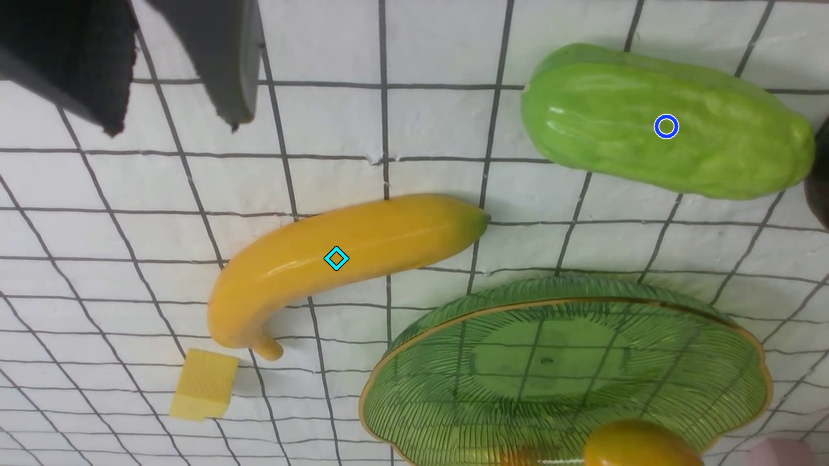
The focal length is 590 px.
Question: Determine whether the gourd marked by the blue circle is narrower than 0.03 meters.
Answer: no

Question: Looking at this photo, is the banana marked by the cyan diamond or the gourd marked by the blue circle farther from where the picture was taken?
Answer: the banana

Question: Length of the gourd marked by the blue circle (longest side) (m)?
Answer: 0.111 meters

